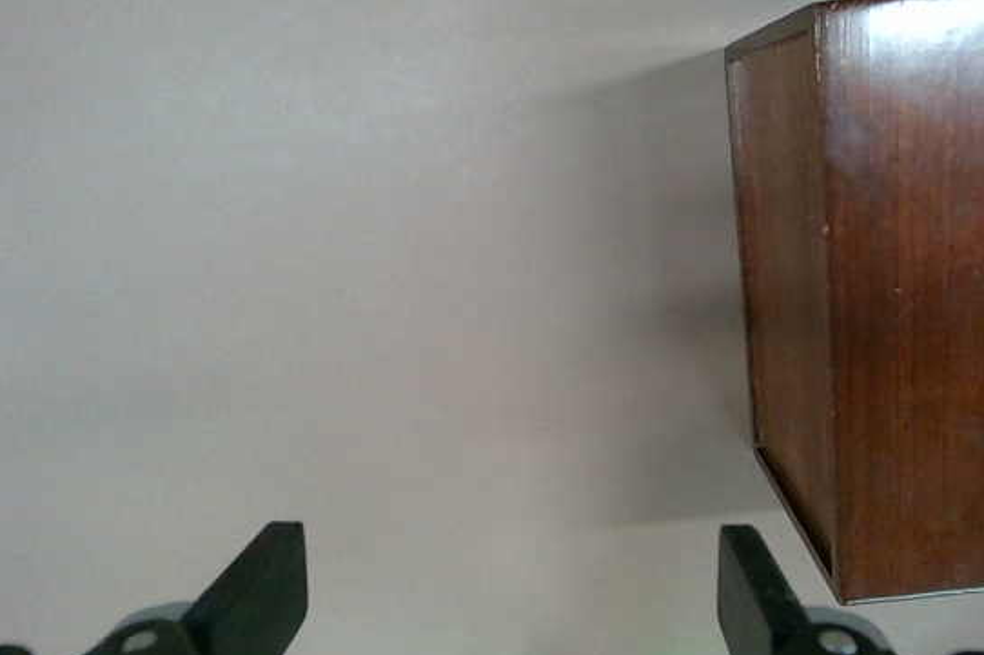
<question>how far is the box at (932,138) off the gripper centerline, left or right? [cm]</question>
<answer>Right by 20.2 centimetres</answer>
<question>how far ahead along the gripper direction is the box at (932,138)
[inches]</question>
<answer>8.1 inches</answer>
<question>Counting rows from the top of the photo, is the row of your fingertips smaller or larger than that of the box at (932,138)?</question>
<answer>Larger</answer>
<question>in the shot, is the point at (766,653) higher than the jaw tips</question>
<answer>No</answer>
